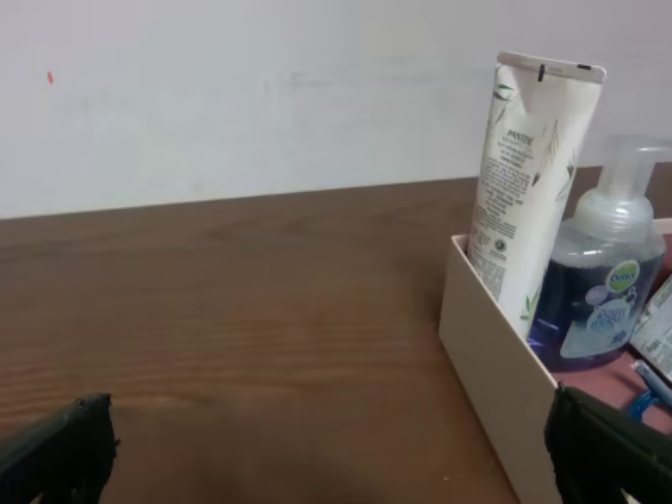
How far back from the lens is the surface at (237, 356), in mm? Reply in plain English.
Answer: The surface at (237, 356) sits 352 millimeters from the camera.
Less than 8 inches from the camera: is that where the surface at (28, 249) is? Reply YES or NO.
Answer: NO
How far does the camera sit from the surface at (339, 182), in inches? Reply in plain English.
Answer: In this image, the depth of the surface at (339, 182) is roughly 24.7 inches.
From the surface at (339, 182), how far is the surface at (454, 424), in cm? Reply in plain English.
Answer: The estimated distance from the surface at (454, 424) to the surface at (339, 182) is 39.7 centimeters.
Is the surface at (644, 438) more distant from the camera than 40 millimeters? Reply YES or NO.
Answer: YES
